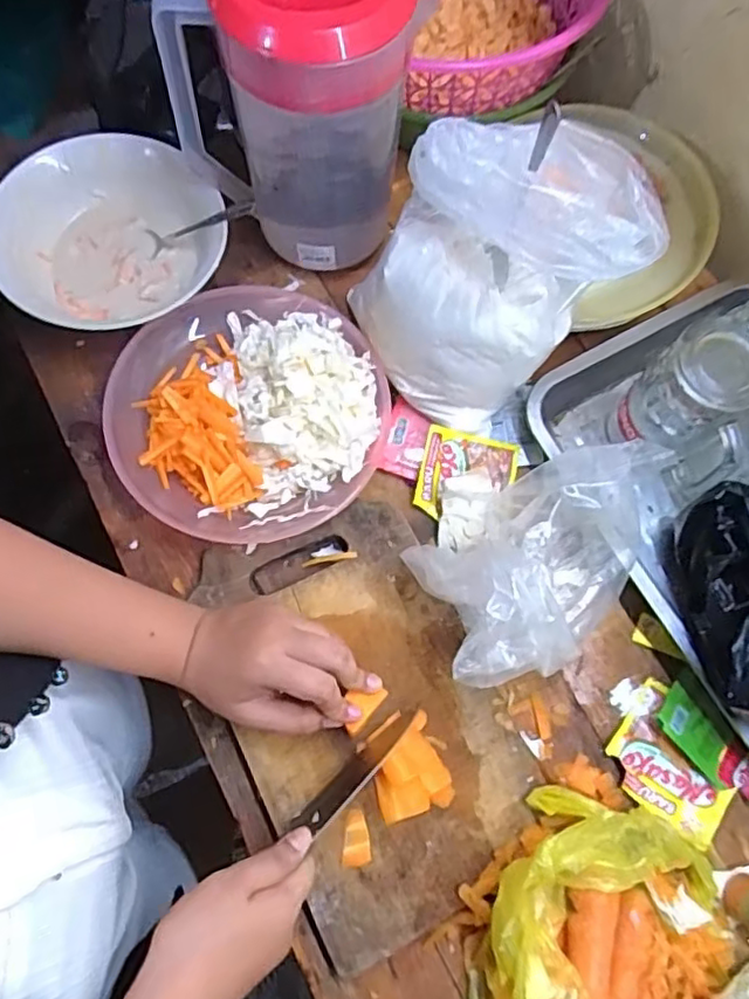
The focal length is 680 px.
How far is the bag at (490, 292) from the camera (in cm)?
47.9
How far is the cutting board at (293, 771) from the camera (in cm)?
48.4
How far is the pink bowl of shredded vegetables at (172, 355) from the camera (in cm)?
53.6
